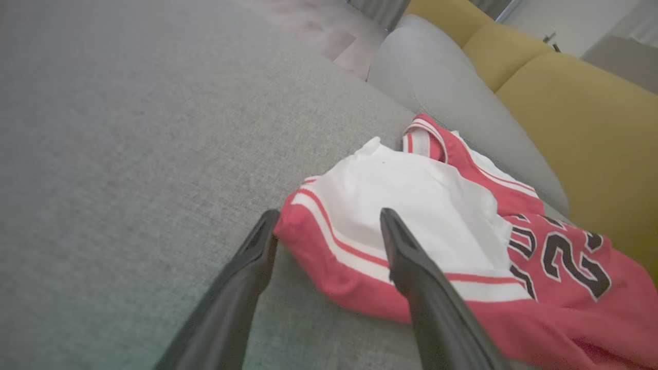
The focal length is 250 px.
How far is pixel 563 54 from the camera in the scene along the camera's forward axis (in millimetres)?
1077

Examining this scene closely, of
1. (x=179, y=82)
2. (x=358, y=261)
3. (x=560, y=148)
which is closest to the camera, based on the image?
(x=358, y=261)

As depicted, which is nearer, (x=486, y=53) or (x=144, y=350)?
(x=144, y=350)

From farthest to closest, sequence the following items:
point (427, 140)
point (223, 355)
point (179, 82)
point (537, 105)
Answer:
1. point (537, 105)
2. point (427, 140)
3. point (179, 82)
4. point (223, 355)

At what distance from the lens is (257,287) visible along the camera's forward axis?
7.7 cm

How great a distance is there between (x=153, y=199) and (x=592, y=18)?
231.9 cm

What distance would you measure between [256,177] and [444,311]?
104 mm

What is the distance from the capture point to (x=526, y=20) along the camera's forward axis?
206.6 centimetres

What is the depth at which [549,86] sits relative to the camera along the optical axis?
1.00 m

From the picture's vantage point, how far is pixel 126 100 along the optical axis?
127 millimetres

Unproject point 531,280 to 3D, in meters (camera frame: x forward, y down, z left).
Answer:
(0.175, 0.061, -0.146)

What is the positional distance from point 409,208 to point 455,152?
11.5 centimetres

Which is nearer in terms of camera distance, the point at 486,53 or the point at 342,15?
the point at 486,53

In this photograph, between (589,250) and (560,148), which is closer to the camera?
(589,250)

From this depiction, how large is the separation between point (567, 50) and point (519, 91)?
0.71 m

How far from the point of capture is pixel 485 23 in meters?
2.06

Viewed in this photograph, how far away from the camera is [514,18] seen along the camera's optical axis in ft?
7.51

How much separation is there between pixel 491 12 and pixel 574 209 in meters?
3.07

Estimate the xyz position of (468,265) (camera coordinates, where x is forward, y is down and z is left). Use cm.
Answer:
(13.9, 3.9, -7.8)

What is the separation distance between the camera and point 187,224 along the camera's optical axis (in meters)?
0.10

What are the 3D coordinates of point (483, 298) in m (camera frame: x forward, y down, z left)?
(0.131, 0.055, -0.082)

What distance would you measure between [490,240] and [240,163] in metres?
0.16

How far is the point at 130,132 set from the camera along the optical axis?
0.12 m
